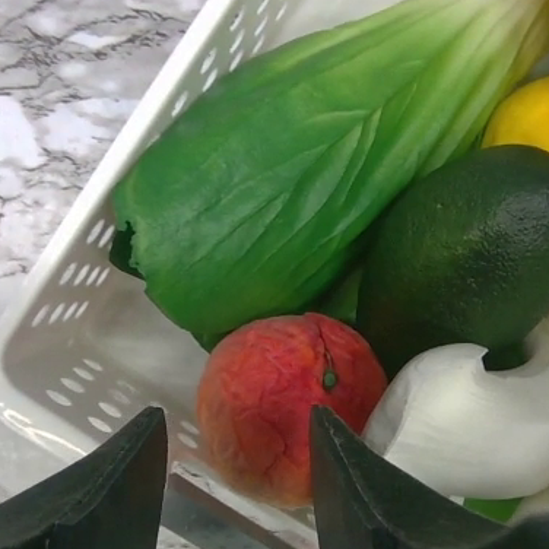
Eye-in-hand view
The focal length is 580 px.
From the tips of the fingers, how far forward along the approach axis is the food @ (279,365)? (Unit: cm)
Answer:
Close to 2.3 cm.
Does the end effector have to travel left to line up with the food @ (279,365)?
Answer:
no
